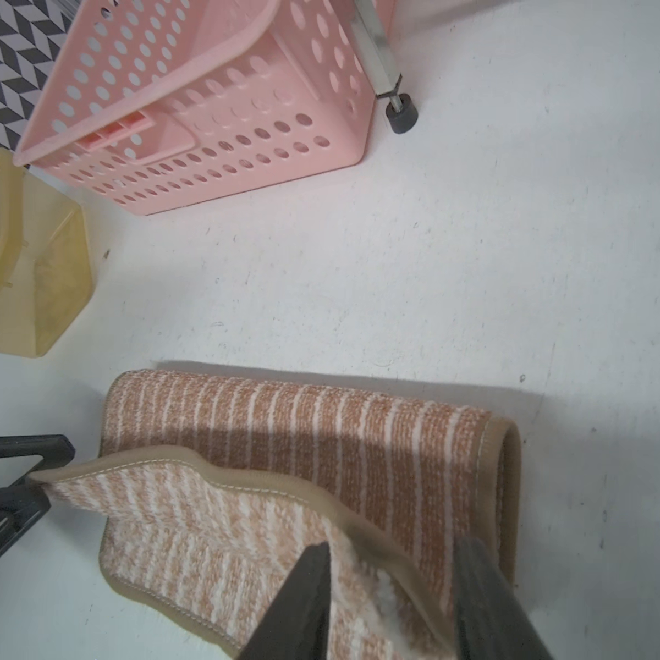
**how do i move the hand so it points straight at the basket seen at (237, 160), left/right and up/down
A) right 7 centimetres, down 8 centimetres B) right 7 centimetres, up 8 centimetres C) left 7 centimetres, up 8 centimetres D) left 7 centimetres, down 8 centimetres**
C

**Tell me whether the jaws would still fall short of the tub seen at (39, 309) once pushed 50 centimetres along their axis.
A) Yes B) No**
B

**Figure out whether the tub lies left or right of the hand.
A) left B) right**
A

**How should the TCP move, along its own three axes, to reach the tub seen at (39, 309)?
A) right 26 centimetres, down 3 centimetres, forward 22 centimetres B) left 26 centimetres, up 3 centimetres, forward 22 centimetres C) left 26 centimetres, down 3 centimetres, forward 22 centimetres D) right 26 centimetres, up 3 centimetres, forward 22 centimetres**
C

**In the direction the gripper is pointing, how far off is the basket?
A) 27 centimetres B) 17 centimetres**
B

